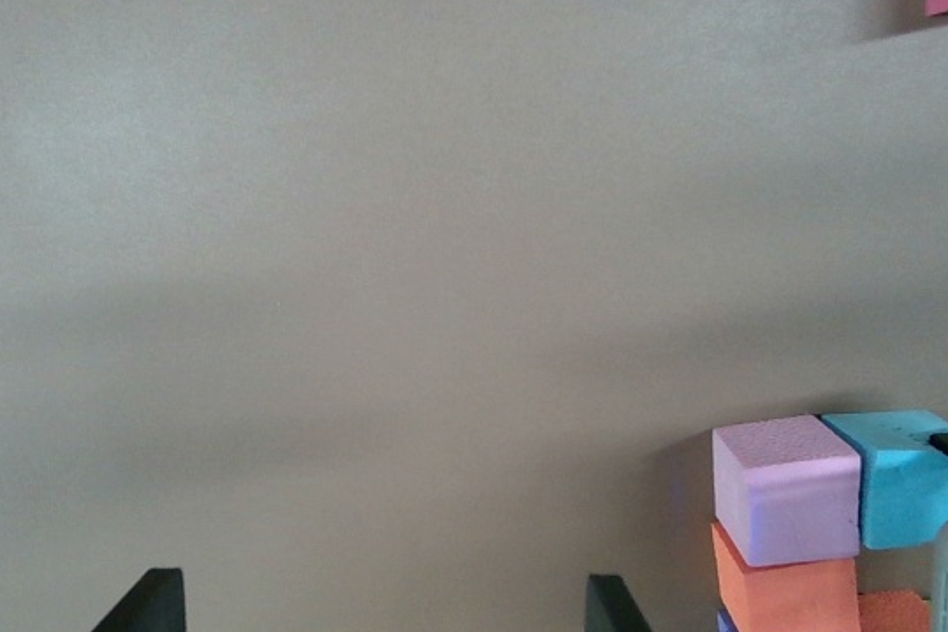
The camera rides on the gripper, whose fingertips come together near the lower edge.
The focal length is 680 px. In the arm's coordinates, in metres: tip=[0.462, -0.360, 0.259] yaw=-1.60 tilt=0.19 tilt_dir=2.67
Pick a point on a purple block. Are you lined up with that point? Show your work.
Purple block: at (785, 474)
Where the gripper would land: (448, 339)
Gap right in the image ≈ 0.186 m
Gap up in the image ≈ -0.061 m
Image right, in the arm's axes = (cos(yaw), sin(yaw)) = (cos(-1.60), sin(-1.60)) = (-0.029, -1.000)
Image up, in the arm's axes = (-sin(yaw), cos(yaw)) = (1.000, -0.029)
Move = gap right × image right + gap up × image up = 0.186 × (-0.029, -1.000) + (-0.061) × (1.000, -0.029) = (-0.066, -0.184) m
Goal = tip + move = (0.462, -0.360) + (-0.066, -0.184) = (0.396, -0.544) m
Length of the move = √((-0.066)² + (-0.184)²) = 0.195 m
Lined up (within 0.02 m)? 0.195 ≥ 0.02, so no
